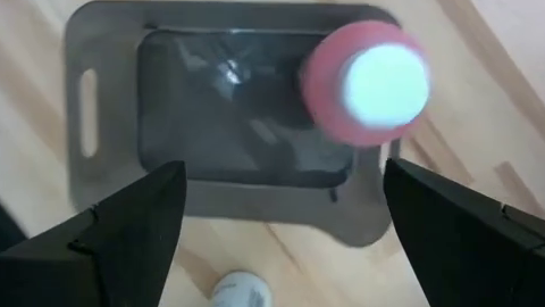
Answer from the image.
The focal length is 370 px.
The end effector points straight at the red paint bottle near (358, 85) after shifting 0.9 inches to the right and 0.8 inches up.
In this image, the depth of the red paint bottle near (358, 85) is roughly 5.0 inches.
